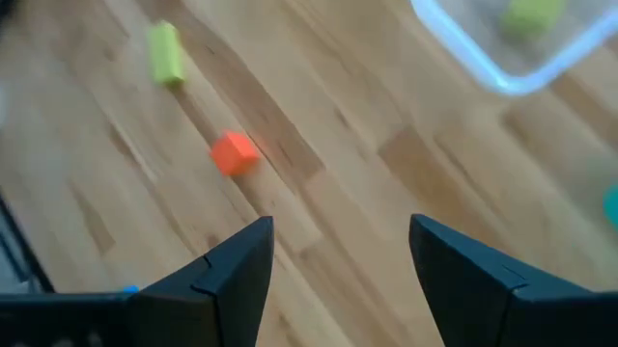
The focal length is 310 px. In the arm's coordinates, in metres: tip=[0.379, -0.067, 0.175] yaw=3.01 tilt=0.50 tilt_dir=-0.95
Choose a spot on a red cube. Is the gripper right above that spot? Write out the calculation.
Red cube: pixel (235, 152)
Where the gripper would land: (396, 195)
Error right in the image ~ -0.144 m
Error up in the image ~ 0.039 m
Image right, in the arm's axes = (cos(yaw), sin(yaw)) = (cos(3.01), sin(3.01)) = (-0.991, 0.131)
Image up, in the arm's axes = (-sin(yaw), cos(yaw)) = (-0.131, -0.991)
Move = error right * image right + error up * image up = -0.144 * (-0.991, 0.131) + 0.039 * (-0.131, -0.991) = (0.138, -0.058) m
Target = tip + move = (0.379, -0.067) + (0.138, -0.058) = (0.517, -0.125) m
Length of the move = sqrt(0.138**2 + (-0.058)**2) = 0.150 m
Lined up (within 0.02 m)? 0.150 >= 0.02, so no
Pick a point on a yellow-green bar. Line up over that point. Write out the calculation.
Yellow-green bar: pixel (166, 51)
Where the gripper would land: (396, 195)
Error right in the image ~ -0.238 m
Error up in the image ~ 0.151 m
Image right, in the arm's axes = (cos(yaw), sin(yaw)) = (cos(3.01), sin(3.01)) = (-0.991, 0.131)
Image up, in the arm's axes = (-sin(yaw), cos(yaw)) = (-0.131, -0.991)
Move = error right * image right + error up * image up = -0.238 * (-0.991, 0.131) + 0.151 * (-0.131, -0.991) = (0.216, -0.181) m
Target = tip + move = (0.379, -0.067) + (0.216, -0.181) = (0.595, -0.248) m
Length of the move = sqrt(0.216**2 + (-0.181)**2) = 0.282 m
Lined up to begin with (within 0.02 m)? 0.282 >= 0.02, so no
